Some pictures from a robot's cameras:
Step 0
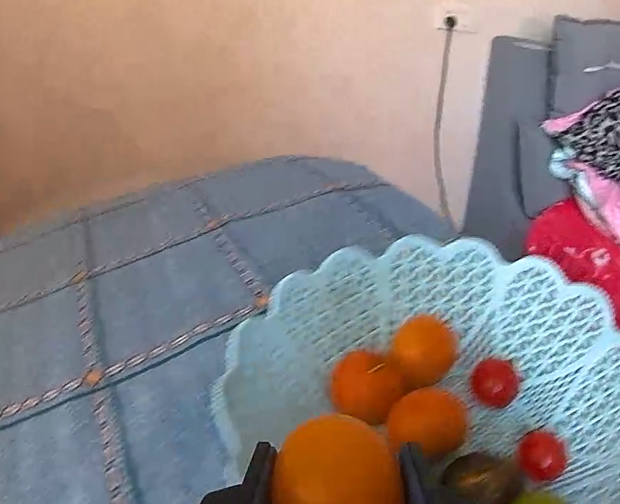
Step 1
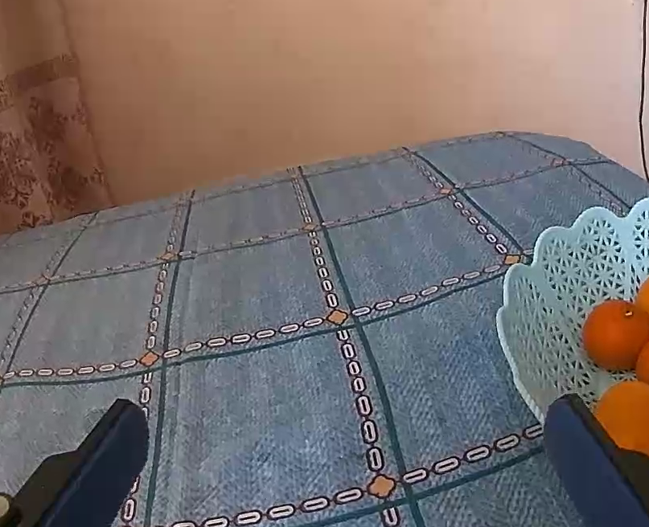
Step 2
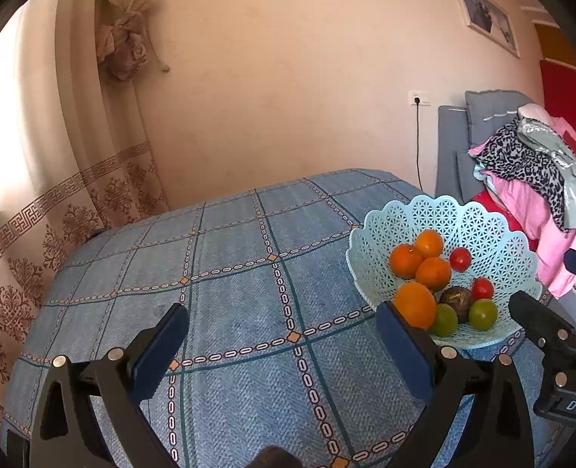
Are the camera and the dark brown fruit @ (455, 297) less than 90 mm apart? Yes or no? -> No.
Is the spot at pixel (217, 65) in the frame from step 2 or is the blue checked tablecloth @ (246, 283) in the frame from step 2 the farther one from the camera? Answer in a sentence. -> The spot at pixel (217, 65) in the frame from step 2 lies farther out.
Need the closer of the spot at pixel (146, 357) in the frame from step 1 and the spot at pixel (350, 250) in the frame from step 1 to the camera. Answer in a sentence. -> The spot at pixel (146, 357) in the frame from step 1 is closest.
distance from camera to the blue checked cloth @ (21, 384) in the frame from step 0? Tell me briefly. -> About 242 mm.
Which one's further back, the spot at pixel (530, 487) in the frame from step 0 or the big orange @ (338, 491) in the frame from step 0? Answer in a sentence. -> The spot at pixel (530, 487) in the frame from step 0 is further.
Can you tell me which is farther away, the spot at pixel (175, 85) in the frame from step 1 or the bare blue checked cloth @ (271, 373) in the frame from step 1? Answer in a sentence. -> The spot at pixel (175, 85) in the frame from step 1 is further.
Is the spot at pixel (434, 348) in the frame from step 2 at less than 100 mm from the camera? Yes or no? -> Yes.
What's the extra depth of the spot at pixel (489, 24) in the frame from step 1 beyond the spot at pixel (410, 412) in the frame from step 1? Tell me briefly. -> About 821 mm further away.
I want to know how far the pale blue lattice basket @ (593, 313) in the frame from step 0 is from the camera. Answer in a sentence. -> It's 211 mm away.
